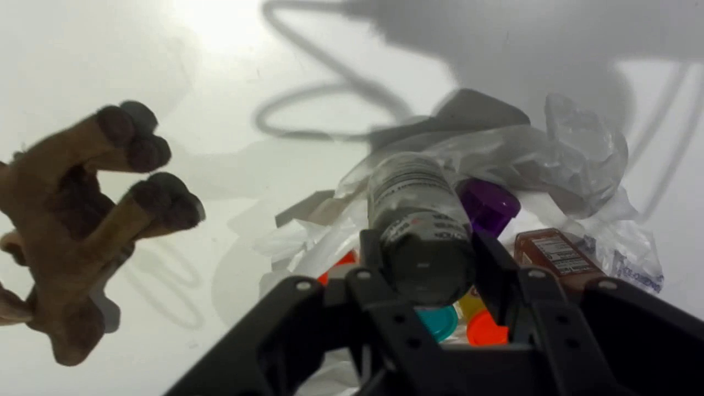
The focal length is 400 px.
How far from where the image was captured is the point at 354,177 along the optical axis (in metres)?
0.34

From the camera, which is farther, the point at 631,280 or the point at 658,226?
the point at 658,226

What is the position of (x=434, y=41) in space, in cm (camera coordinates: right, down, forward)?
(6.1, -12.0, 30.5)

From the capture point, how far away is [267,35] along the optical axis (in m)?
0.30

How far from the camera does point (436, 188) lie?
17.9 cm

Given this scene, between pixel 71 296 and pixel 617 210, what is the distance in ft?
1.44

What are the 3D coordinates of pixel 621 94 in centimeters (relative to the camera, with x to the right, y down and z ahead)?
(22.2, -8.8, 33.4)

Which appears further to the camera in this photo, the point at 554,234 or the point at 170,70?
the point at 554,234

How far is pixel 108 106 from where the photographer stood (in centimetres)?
28.8

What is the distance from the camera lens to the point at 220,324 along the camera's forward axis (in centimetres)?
41.4

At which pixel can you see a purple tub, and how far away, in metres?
(490,203), 0.324 metres

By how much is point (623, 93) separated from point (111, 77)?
405 millimetres

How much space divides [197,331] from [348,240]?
0.24 metres

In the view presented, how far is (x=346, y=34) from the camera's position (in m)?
0.30

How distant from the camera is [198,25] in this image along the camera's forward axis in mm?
290

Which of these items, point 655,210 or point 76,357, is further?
point 655,210

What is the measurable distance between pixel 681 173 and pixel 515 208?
18.0 cm

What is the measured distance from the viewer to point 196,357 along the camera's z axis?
43.1cm
